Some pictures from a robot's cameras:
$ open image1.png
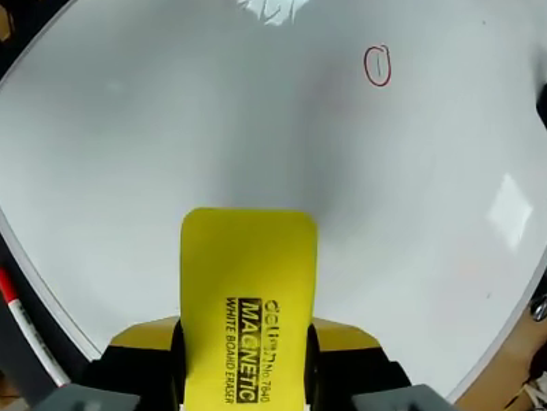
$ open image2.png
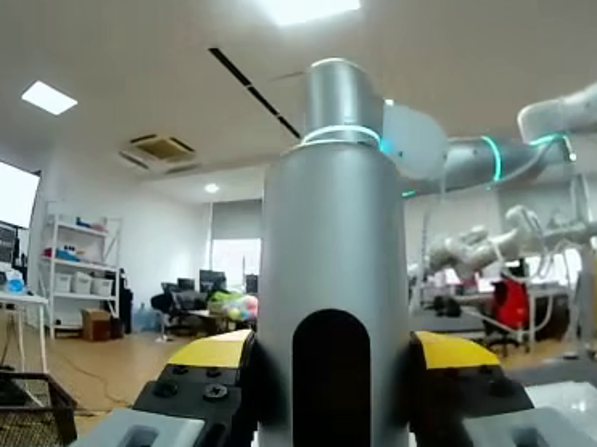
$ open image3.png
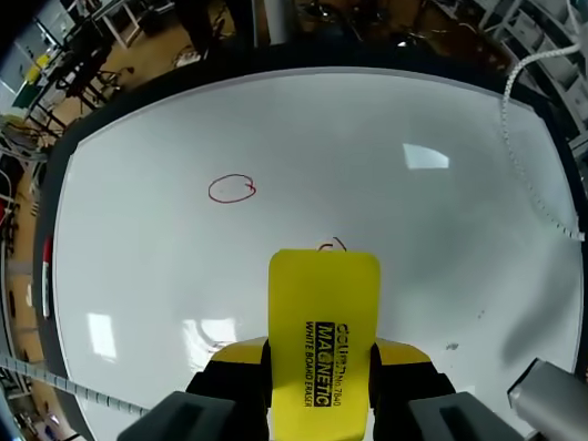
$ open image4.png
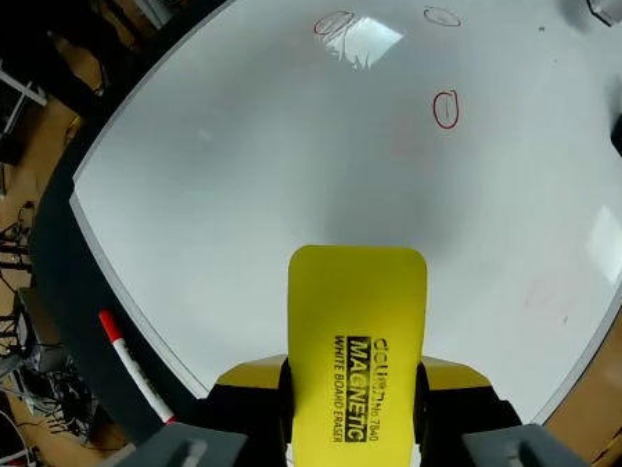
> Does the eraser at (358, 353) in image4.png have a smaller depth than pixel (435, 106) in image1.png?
yes
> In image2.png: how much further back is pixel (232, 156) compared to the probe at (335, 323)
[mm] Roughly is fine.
roughly 4345 mm
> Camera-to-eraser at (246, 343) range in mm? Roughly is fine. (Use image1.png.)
roughly 87 mm
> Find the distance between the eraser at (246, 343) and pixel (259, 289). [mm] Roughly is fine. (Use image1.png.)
roughly 19 mm
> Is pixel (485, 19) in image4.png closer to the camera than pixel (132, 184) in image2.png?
yes
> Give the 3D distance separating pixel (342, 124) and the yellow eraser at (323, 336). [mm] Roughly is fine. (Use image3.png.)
roughly 206 mm
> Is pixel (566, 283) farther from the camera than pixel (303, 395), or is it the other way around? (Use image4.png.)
pixel (566, 283)
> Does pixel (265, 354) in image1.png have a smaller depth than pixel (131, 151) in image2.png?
yes
